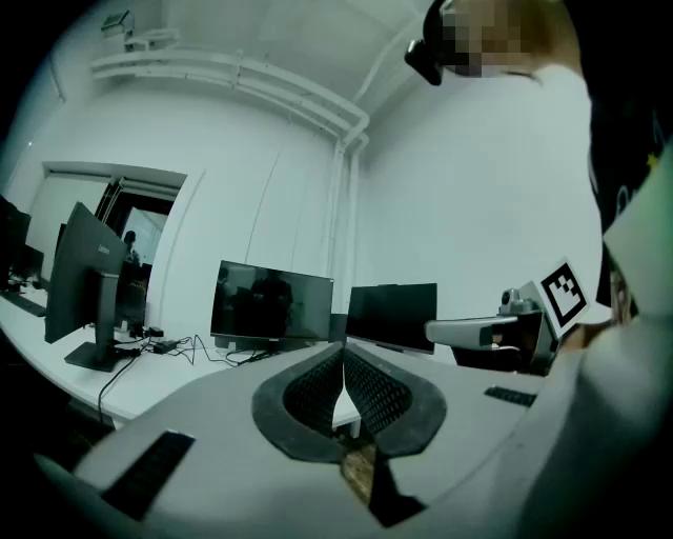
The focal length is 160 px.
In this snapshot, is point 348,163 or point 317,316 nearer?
point 317,316

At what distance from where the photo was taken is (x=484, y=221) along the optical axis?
2.280 ft

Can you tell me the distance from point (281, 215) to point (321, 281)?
595mm

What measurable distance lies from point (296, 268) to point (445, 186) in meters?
1.21

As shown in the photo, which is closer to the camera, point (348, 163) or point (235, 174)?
point (235, 174)

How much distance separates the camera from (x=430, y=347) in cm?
58.5

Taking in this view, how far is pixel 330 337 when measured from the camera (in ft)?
3.25

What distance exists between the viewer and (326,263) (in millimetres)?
1103

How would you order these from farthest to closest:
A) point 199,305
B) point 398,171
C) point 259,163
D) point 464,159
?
point 398,171
point 259,163
point 464,159
point 199,305

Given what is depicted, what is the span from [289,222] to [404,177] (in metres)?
1.06

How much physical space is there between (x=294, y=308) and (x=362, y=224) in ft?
3.32

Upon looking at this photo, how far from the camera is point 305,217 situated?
119.2 cm

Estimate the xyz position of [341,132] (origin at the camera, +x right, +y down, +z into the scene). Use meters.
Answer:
(0.026, -1.459, 1.401)

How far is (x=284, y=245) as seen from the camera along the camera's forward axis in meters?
1.07

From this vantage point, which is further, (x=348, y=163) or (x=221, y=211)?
(x=348, y=163)

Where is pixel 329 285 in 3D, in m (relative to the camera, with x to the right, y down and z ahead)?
(-0.053, 0.106, 0.928)

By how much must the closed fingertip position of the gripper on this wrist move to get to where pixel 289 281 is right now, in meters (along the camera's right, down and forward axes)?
(-0.269, 0.020, 0.712)

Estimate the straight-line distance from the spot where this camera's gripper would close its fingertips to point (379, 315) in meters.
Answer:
0.78

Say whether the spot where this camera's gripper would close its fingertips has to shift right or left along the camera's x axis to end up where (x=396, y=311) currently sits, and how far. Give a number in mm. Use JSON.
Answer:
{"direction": "right", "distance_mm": 287}

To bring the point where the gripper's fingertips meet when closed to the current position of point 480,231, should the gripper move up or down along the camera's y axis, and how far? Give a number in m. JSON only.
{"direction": "up", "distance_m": 0.261}

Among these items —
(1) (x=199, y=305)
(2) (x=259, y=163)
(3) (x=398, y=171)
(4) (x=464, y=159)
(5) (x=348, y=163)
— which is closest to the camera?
(1) (x=199, y=305)

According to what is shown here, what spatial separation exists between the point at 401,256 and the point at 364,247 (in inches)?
15.37

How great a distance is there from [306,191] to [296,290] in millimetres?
858

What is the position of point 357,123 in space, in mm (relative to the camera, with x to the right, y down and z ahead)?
(193, -1530, 1338)

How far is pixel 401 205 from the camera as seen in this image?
120.7 cm

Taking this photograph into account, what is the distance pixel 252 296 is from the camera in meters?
0.72

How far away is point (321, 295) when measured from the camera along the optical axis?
893mm
